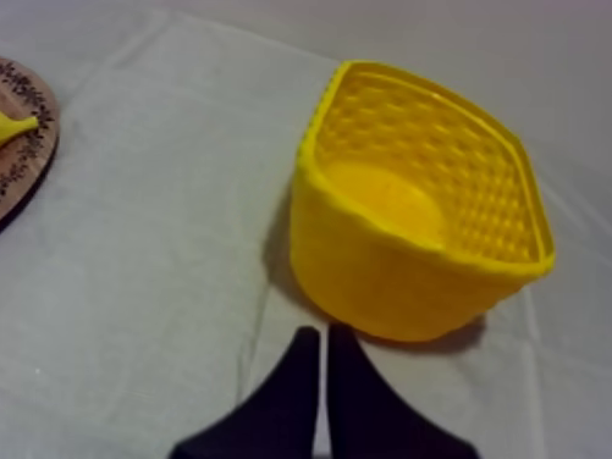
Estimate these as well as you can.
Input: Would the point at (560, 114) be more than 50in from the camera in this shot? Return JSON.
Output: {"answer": false}
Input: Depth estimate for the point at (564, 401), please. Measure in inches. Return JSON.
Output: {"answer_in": 12.9}
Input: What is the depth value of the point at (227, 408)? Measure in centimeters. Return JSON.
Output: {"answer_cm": 25.6}
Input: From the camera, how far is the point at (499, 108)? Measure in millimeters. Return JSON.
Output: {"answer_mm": 617}
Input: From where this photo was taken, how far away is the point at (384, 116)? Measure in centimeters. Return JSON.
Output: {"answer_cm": 41.8}
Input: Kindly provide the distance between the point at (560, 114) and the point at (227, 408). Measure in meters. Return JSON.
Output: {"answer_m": 0.606}
